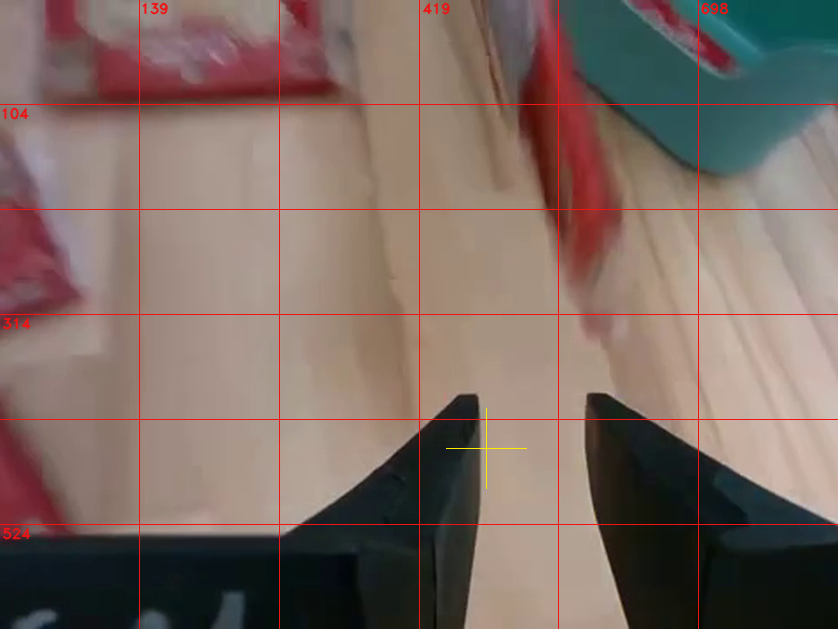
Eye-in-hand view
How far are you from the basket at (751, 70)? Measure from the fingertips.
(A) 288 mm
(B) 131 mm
A

